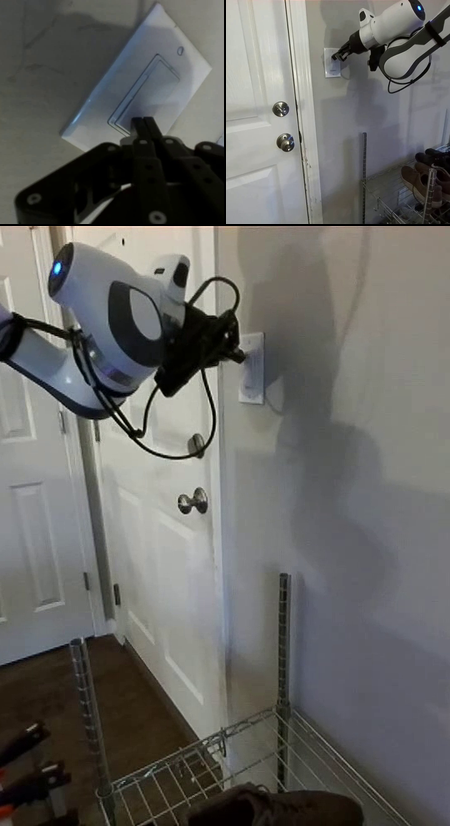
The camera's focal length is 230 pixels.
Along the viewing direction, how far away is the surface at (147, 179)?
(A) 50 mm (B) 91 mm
(B) 91 mm
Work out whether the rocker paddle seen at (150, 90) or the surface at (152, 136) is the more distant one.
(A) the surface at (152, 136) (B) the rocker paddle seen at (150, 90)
(B) the rocker paddle seen at (150, 90)
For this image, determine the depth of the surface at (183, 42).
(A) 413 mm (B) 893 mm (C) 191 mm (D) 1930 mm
(C) 191 mm
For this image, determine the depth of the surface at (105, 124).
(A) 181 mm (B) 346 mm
(A) 181 mm
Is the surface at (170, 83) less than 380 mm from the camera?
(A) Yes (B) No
(A) Yes
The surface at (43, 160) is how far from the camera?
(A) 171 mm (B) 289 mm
(A) 171 mm
